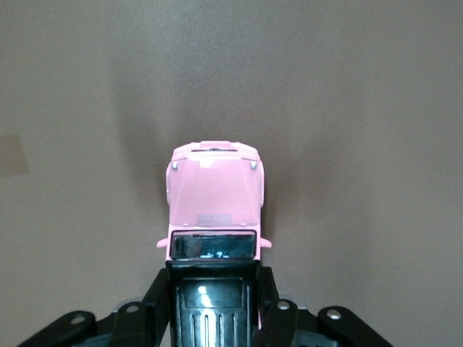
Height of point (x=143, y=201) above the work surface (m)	0.000
